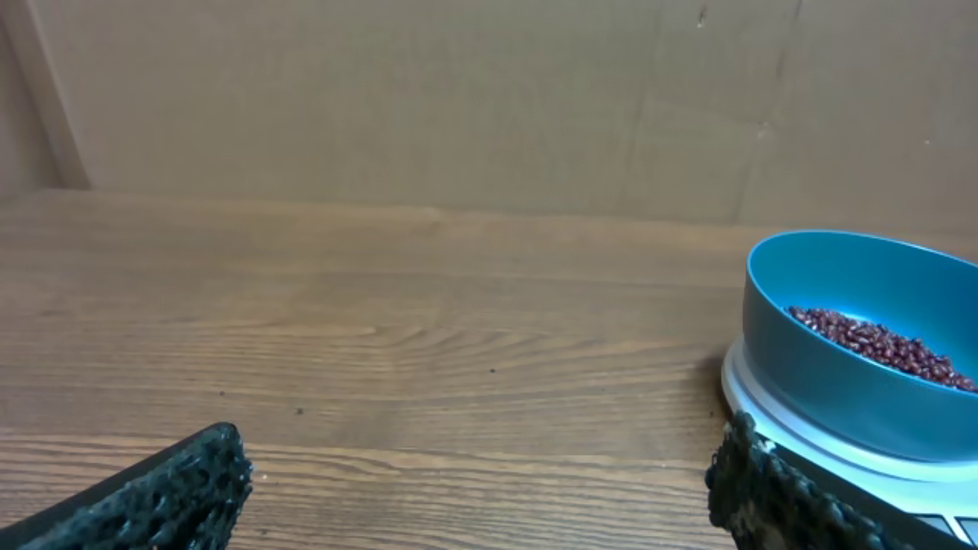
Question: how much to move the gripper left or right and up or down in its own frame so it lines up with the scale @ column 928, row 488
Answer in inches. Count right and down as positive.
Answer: (9.1, 5.6)

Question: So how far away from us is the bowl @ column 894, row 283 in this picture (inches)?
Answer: 13.5

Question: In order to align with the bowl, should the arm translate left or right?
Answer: right

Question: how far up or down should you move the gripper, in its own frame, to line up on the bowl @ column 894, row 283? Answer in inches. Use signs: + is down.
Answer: 3.3

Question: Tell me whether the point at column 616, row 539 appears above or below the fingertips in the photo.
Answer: below

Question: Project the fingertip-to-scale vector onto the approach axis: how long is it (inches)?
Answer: 4.4

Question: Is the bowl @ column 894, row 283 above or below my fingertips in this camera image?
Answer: above

